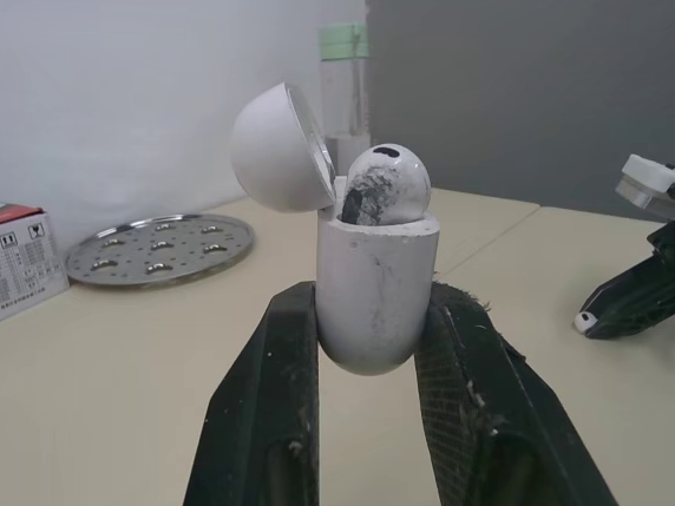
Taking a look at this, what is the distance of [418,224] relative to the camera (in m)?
0.08

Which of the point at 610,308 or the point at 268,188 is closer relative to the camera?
the point at 268,188

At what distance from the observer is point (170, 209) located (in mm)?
656

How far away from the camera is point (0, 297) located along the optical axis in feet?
1.30

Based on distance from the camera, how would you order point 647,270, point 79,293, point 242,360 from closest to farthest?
point 242,360 → point 647,270 → point 79,293

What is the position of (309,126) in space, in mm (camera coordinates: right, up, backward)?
(-5, 21, -78)

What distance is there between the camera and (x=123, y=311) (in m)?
0.41

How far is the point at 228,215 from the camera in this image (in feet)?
2.14

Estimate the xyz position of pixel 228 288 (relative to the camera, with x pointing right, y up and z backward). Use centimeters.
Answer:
(-10.4, -3.4, -43.7)

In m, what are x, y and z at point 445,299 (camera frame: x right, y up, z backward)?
(0.019, -0.008, -0.083)

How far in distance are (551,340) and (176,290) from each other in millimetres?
326

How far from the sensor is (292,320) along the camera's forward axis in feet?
0.25

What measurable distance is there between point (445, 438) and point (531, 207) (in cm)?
63.6

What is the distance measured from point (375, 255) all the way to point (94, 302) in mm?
427

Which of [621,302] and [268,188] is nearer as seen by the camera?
[268,188]

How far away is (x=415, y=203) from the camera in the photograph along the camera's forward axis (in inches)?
3.03

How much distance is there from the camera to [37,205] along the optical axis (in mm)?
517

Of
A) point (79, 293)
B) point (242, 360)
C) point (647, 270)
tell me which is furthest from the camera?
point (79, 293)

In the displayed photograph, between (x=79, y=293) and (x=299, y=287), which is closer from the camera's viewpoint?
(x=299, y=287)

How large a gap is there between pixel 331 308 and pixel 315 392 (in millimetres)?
20

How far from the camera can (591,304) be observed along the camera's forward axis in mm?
334

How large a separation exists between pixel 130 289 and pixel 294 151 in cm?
42.6

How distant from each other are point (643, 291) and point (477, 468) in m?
0.32
